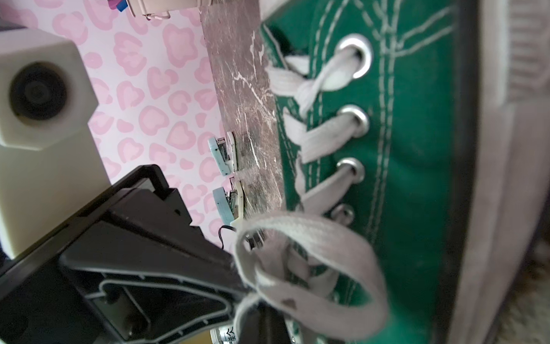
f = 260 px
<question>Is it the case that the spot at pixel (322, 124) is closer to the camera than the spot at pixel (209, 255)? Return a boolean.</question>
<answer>True</answer>
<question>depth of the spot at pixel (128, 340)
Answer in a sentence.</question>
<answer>Relative to the camera, the spot at pixel (128, 340) sits at a depth of 0.12 m.</answer>
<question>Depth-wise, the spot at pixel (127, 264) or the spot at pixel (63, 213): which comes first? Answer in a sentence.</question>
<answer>Looking at the spot at pixel (127, 264) and the spot at pixel (63, 213), the camera sits closer to the spot at pixel (127, 264).</answer>
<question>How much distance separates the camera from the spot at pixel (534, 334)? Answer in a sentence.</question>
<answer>Seen from the camera, the spot at pixel (534, 334) lies at a depth of 0.08 m.</answer>
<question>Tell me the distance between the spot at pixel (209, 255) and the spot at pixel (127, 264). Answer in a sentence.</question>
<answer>The estimated distance from the spot at pixel (127, 264) to the spot at pixel (209, 255) is 0.03 m.</answer>
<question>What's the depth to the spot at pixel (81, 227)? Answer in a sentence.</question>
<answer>The spot at pixel (81, 227) appears at a camera distance of 0.11 m.</answer>
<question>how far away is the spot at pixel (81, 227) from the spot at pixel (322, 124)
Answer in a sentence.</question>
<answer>A straight line from the spot at pixel (322, 124) to the spot at pixel (81, 227) would be 0.11 m long.</answer>
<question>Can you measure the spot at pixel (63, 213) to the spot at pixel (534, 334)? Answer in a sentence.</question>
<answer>Measured in 3D, the distance from the spot at pixel (63, 213) to the spot at pixel (534, 334) is 0.19 m.</answer>
